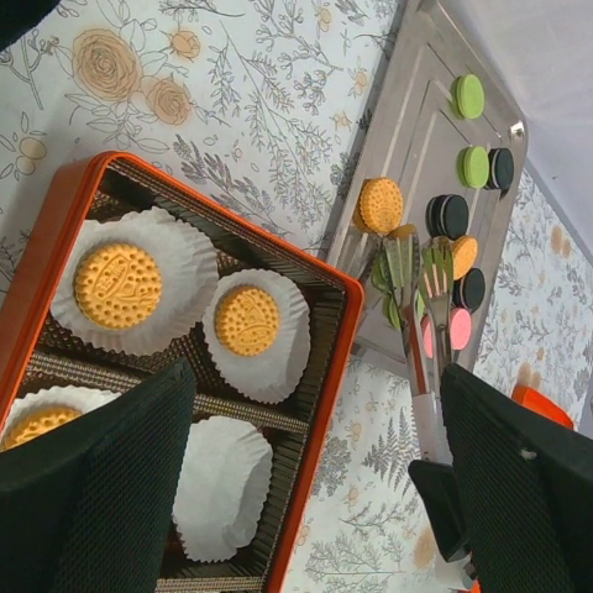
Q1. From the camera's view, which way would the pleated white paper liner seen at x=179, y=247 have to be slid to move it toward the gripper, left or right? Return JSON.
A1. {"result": "right"}

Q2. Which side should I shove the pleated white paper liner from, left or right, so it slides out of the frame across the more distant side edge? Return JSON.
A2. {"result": "left"}

